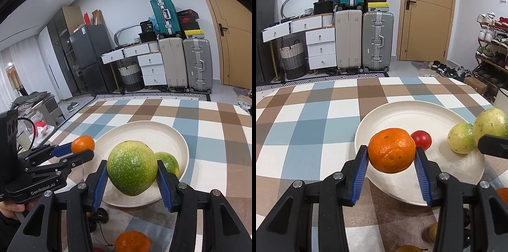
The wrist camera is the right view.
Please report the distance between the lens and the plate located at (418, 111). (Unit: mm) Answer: Approx. 315 millimetres
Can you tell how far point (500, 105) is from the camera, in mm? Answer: Approx. 1018 millimetres
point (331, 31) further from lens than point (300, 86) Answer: Yep
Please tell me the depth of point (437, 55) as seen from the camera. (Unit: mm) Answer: Approx. 2708 millimetres
